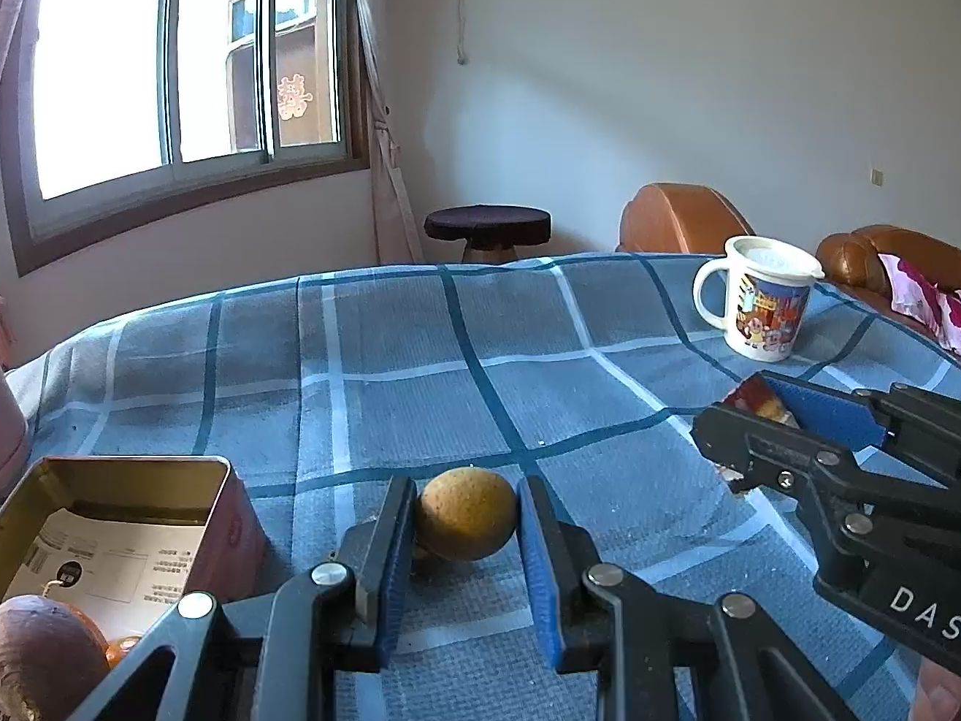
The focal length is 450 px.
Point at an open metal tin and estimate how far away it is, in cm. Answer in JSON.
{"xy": [115, 549], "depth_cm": 17.8}
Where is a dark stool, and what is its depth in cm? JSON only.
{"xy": [487, 228], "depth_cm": 198.3}
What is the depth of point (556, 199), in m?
2.365
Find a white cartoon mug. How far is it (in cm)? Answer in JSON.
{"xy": [761, 308], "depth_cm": 33.0}
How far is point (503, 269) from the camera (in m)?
0.409
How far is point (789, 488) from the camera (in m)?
0.094
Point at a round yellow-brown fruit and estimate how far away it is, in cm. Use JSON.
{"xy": [466, 514], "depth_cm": 10.6}
